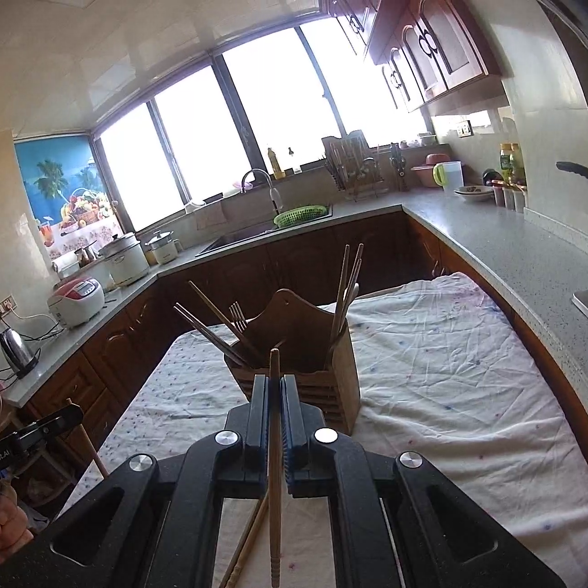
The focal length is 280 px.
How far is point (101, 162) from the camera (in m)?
1.924
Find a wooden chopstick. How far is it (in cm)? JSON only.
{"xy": [243, 339], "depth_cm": 36.3}
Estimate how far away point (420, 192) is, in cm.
120.2
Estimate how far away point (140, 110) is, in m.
1.698
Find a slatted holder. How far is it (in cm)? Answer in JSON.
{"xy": [291, 325], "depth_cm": 34.5}
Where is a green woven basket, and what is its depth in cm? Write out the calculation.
Position in the image: (293, 217)
Opposite edges: (274, 223), (326, 207)
Span in pixels = sqrt((326 - 274)^2 + (223 - 207)^2) = 54 px
Actual span: about 28.9 cm
Depth = focal length * actual span / span in pixels = 280 * 28.9 / 54 = 149.9 cm
